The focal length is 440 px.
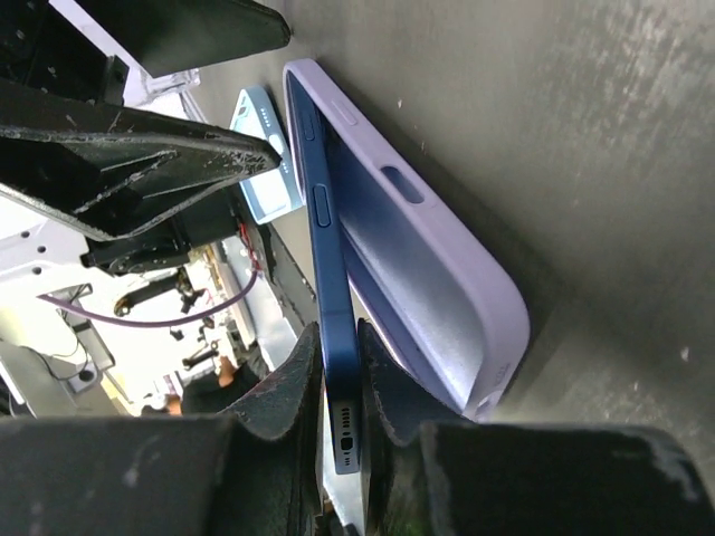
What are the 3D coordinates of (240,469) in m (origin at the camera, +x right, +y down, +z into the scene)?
(-0.012, 0.020, 0.044)

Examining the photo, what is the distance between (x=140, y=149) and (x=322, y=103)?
0.214 ft

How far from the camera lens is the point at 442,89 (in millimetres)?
113

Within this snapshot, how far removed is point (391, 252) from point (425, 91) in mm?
58

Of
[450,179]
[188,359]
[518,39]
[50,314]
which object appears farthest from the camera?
[188,359]

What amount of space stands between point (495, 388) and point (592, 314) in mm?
37

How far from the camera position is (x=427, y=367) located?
165 mm

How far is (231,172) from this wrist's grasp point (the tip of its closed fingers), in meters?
0.08

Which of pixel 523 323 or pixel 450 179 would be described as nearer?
pixel 523 323

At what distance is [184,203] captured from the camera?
0.18 m

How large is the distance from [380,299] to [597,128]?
0.375 feet

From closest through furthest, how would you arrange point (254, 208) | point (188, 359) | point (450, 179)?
point (450, 179)
point (254, 208)
point (188, 359)

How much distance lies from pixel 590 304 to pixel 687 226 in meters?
0.03

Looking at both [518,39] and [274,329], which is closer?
[518,39]

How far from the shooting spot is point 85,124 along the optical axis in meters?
0.14

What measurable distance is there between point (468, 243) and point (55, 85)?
6.79 inches

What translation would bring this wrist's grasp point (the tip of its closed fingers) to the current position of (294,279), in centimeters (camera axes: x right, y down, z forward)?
(-5.0, -1.3, 22.6)

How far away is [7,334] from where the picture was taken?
29.65 inches

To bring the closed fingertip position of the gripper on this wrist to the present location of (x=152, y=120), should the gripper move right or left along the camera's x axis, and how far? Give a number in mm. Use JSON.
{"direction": "left", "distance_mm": 65}

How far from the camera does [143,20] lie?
18.3 centimetres

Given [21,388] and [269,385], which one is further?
[21,388]

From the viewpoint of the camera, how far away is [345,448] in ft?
0.39

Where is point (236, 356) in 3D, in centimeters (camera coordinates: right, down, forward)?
(-81.6, 57.3, 294.6)

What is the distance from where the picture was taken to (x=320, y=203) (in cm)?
12.5

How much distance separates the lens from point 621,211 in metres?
0.08

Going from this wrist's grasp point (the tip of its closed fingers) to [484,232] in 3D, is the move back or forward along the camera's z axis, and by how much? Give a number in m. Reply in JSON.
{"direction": "back", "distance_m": 0.030}

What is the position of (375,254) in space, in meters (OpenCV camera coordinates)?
(0.007, -0.007, 0.174)
